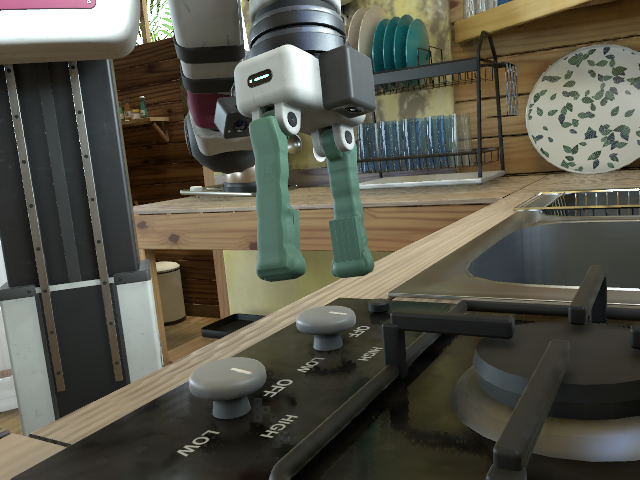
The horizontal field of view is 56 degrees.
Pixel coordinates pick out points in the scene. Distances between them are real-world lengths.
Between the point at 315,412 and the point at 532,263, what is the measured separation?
0.595m

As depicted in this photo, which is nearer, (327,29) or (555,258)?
(327,29)

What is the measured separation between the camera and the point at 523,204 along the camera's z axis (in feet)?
3.349

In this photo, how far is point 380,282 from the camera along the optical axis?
0.587 meters

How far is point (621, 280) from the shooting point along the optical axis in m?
0.794

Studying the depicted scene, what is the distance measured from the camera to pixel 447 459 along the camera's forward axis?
0.241m

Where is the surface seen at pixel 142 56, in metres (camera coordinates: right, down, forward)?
(-1.124, -1.162, 3.829)

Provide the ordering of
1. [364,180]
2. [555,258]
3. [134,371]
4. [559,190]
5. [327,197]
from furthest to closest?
[364,180] > [327,197] > [559,190] > [134,371] > [555,258]

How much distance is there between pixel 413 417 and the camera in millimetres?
279

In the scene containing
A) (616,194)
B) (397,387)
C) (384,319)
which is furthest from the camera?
(616,194)

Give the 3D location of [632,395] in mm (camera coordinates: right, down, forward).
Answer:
(123, 61, 238)

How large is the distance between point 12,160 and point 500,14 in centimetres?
125.8

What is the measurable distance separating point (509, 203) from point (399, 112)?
0.836 metres

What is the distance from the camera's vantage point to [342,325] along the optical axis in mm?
370

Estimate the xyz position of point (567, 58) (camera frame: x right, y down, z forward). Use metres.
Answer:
(0.664, -0.487, 1.621)

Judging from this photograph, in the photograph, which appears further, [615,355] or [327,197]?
[327,197]

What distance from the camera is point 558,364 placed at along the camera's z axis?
9.07 inches

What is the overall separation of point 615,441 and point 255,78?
0.263m

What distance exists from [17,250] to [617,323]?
0.759 meters

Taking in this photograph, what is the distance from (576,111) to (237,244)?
0.963 meters

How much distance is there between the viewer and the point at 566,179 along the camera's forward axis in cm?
149.9

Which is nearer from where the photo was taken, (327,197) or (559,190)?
(559,190)

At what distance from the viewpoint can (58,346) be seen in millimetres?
859
